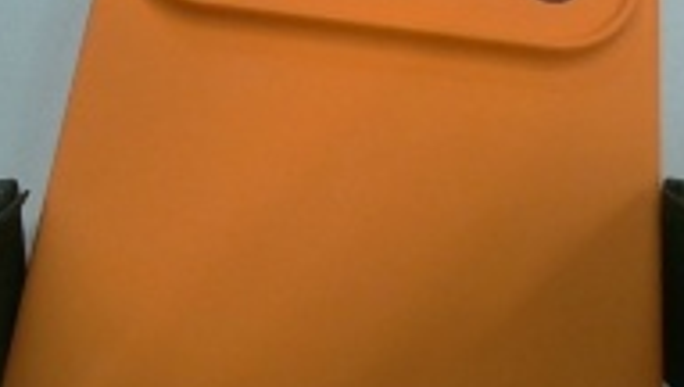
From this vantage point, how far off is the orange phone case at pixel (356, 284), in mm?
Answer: About 84 millimetres from the camera.
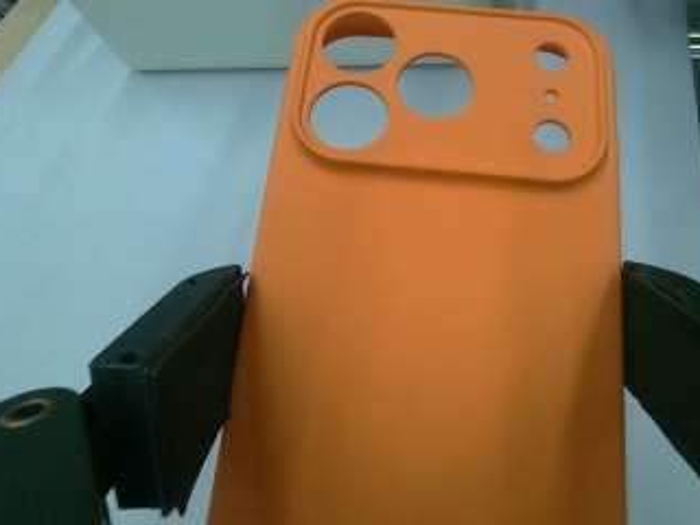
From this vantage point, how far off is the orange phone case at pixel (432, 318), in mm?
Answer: About 86 millimetres from the camera.
